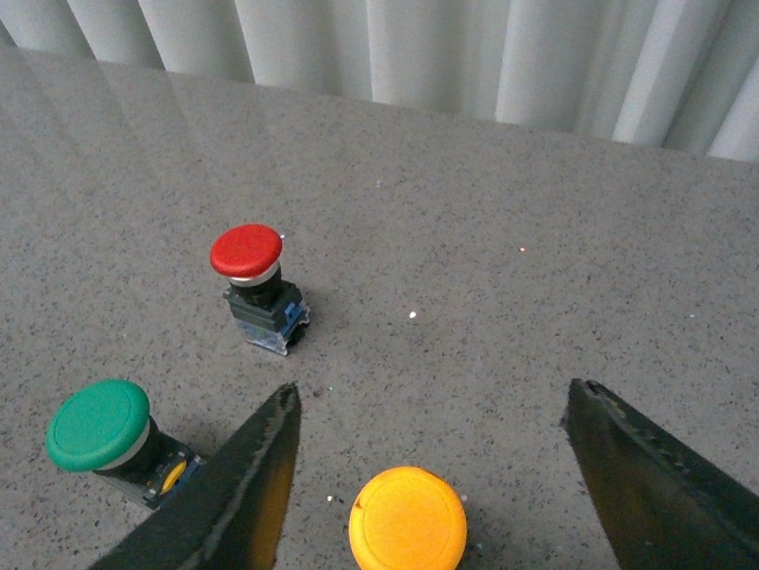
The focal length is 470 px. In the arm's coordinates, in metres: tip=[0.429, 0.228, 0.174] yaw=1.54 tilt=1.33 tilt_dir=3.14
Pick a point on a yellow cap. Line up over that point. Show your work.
Yellow cap: pixel (409, 520)
Spot straight below the gripper: (423, 520)
Gap right in the image ≈ -0.004 m
Gap up in the image ≈ 0.000 m
Image right, in the arm's axes = (cos(yaw), sin(yaw)) = (cos(1.54), sin(1.54)) = (0.031, 1.000)
Image up, in the arm's axes = (-sin(yaw), cos(yaw)) = (-1.000, 0.031)
Move = gap right × image right + gap up × image up = -0.004 × (0.031, 1.000) + 0.000 × (-1.000, 0.031) = (0.000, -0.004) m
New position = tip + move = (0.429, 0.228) + (0.000, -0.004) = (0.429, 0.224) m
Distance to move = √(0.000² + (-0.004)²) = 0.004 m
Lined up to begin with (within 0.02 m)? 0.004 < 0.02, so yes
